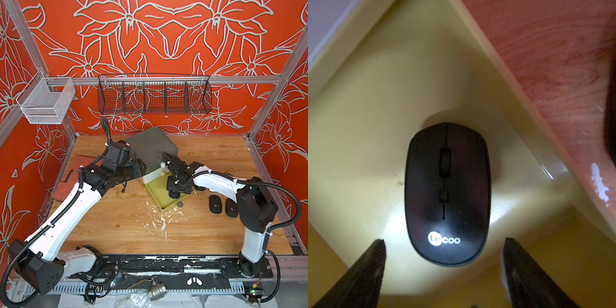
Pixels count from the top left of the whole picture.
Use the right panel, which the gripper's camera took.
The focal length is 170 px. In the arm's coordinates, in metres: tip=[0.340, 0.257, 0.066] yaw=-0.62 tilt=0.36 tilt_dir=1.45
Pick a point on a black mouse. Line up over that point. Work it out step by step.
Black mouse: pixel (447, 194)
Going straight down, the gripper lands at: (450, 238)
Offset right in the image ≈ -0.002 m
Offset up in the image ≈ 0.024 m
Image right, in the arm's axes = (cos(yaw), sin(yaw)) = (cos(-0.62), sin(-0.62)) = (0.814, -0.581)
Image up, in the arm's axes = (-sin(yaw), cos(yaw)) = (0.581, 0.814)
Move = offset right × image right + offset up × image up = -0.002 × (0.814, -0.581) + 0.024 × (0.581, 0.814) = (0.012, 0.021) m
New position = tip + move = (0.340, 0.257) + (0.012, 0.021) = (0.352, 0.278) m
Distance to move = √(0.012² + 0.021²) = 0.024 m
Already lined up (within 0.02 m)? 0.024 ≥ 0.02, so no
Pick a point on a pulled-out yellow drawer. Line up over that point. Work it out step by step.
Pulled-out yellow drawer: pixel (332, 165)
Going straight down, the gripper lands at: (450, 238)
Offset right in the image ≈ -0.110 m
Offset up in the image ≈ 0.030 m
Image right, in the arm's axes = (cos(yaw), sin(yaw)) = (cos(-0.62), sin(-0.62)) = (0.814, -0.581)
Image up, in the arm's axes = (-sin(yaw), cos(yaw)) = (0.581, 0.814)
Move = offset right × image right + offset up × image up = -0.110 × (0.814, -0.581) + 0.030 × (0.581, 0.814) = (-0.072, 0.088) m
New position = tip + move = (0.340, 0.257) + (-0.072, 0.088) = (0.268, 0.345) m
Distance to move = √((-0.072)² + 0.088²) = 0.114 m
Already lined up (within 0.02 m)? 0.114 ≥ 0.02, so no
